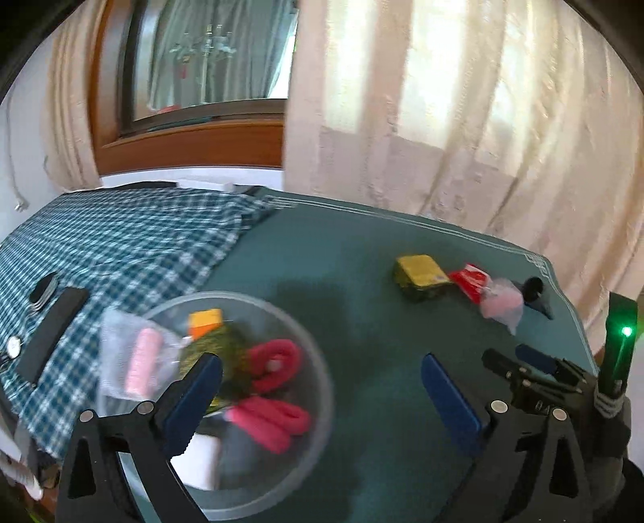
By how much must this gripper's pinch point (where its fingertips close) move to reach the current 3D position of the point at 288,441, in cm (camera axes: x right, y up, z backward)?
(-2.7, -8.9, -3.3)

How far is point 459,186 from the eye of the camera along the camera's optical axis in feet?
1.470

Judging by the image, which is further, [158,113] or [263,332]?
[158,113]

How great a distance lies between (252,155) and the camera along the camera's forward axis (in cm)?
50.6

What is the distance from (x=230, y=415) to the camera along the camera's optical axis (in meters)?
0.167

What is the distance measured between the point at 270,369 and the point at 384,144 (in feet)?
1.468

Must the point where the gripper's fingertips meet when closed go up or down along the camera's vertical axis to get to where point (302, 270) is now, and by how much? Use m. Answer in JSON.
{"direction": "up", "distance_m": 0.052}

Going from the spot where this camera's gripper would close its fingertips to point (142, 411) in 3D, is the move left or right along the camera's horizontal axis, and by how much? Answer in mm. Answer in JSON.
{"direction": "left", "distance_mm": 61}

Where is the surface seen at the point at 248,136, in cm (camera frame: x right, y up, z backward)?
(-17.1, 33.2, -47.6)

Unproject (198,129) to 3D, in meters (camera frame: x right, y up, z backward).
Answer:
(-0.311, 0.381, -0.472)

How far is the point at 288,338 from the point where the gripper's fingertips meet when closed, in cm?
10.8

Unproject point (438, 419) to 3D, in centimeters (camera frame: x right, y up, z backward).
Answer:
(11.4, -13.6, -20.0)

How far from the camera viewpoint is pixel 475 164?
1.345ft

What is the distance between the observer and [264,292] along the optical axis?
1.014 feet

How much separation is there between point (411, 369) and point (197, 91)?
2.245 m

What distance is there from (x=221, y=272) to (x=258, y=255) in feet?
0.212

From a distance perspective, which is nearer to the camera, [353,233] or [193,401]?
[193,401]

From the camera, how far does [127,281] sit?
244 mm

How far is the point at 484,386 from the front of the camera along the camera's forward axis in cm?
22.6

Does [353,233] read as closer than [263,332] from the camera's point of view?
No

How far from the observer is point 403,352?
10.21 inches

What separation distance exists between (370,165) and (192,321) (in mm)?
437

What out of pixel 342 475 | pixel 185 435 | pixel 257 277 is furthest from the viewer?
pixel 257 277

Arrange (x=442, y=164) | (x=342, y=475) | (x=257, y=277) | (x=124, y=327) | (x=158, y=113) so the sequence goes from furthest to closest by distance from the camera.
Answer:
(x=158, y=113) → (x=442, y=164) → (x=257, y=277) → (x=124, y=327) → (x=342, y=475)

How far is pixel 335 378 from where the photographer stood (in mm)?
229

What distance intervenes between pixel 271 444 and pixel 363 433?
0.082 meters

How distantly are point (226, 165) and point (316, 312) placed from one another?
1.526ft
